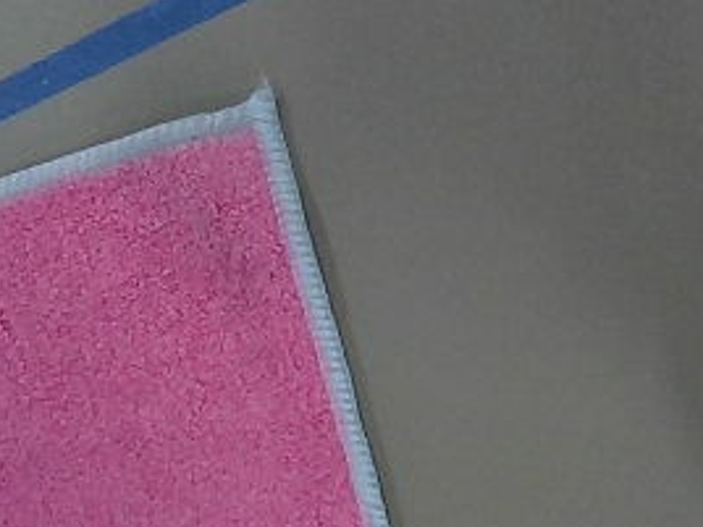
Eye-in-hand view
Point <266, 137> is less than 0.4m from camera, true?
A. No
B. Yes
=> B. Yes
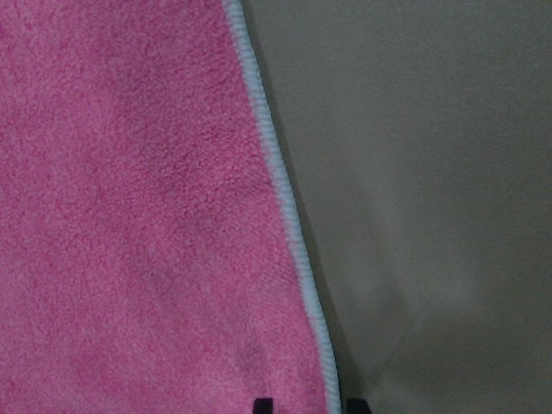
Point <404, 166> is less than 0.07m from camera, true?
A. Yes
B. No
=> B. No
